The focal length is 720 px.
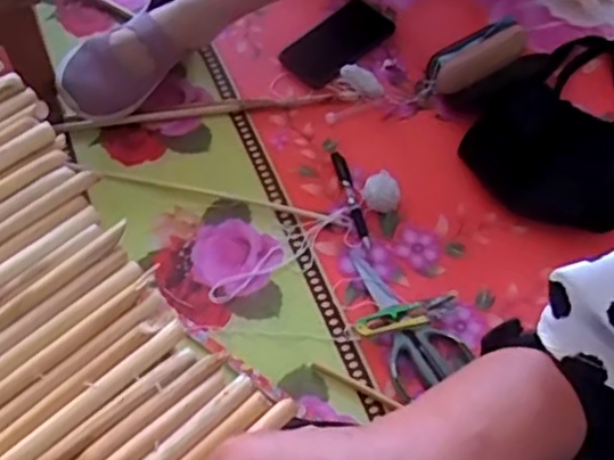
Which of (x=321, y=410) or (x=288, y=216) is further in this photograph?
(x=288, y=216)

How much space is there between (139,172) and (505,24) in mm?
513

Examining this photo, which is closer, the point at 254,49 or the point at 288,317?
the point at 288,317

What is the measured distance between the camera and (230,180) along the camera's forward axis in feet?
2.859

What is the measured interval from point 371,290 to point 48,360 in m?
0.533

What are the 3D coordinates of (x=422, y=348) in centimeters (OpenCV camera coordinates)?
(12.4, 12.9, 78.9)

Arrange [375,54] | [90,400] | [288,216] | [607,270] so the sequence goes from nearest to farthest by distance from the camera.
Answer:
[607,270]
[90,400]
[288,216]
[375,54]

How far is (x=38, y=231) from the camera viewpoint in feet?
1.139

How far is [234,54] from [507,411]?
0.769m

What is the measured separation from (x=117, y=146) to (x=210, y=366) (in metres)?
0.601

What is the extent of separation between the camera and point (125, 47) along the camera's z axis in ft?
2.759

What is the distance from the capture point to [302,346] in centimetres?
78.3

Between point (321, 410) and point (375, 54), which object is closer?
point (321, 410)

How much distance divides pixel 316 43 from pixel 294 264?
1.120ft

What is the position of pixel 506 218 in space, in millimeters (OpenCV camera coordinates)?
(241, -14, 888)

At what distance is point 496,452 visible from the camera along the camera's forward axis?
0.259 metres

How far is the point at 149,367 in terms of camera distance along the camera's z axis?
0.329 meters

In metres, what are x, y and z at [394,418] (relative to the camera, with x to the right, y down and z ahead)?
(0.033, 0.071, 0.274)

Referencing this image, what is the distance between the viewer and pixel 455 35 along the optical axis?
3.433 feet

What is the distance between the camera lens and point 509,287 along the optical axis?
2.763ft

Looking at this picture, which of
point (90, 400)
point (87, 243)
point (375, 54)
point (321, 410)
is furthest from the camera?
point (375, 54)

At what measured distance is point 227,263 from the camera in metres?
0.822

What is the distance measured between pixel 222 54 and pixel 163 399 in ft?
2.345
